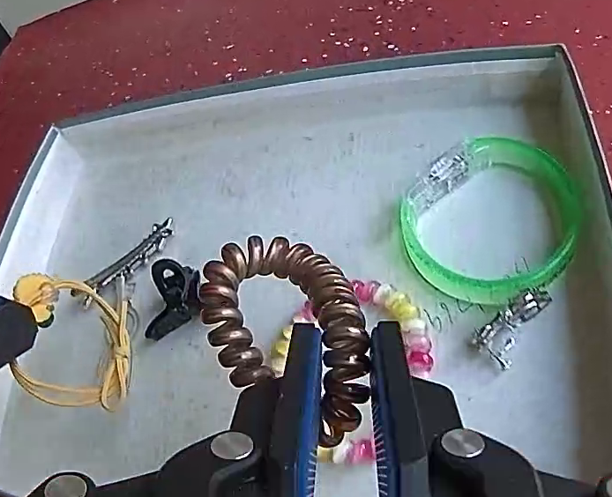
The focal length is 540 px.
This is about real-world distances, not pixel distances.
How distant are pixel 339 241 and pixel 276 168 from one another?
57mm

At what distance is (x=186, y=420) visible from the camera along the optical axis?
0.214 metres

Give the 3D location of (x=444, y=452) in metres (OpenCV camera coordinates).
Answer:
(0.019, 0.030, 0.072)

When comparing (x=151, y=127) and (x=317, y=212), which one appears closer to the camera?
(x=317, y=212)

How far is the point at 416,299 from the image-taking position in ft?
0.692

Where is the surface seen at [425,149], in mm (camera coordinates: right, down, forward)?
(56, -46, 248)

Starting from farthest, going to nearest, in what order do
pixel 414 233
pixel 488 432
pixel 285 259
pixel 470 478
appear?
1. pixel 414 233
2. pixel 488 432
3. pixel 285 259
4. pixel 470 478

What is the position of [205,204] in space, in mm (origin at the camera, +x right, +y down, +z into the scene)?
(-51, -22, 270)

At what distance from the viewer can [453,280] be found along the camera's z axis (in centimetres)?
19.5

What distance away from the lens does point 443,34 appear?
291 millimetres

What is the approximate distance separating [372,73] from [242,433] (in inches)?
8.03

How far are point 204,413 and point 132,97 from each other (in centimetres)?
23.0

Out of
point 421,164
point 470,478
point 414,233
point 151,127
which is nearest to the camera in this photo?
point 470,478

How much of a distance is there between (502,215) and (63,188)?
0.248 metres

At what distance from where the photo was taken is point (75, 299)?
0.267 metres

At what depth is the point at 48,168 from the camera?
0.973 ft

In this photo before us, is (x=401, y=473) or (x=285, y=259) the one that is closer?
(x=401, y=473)

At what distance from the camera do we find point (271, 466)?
0.244 feet

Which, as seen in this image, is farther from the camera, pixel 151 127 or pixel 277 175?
pixel 151 127

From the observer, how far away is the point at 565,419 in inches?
6.69

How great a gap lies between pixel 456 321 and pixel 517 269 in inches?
1.28

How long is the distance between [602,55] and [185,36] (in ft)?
0.928

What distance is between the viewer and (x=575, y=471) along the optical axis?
16.0 cm
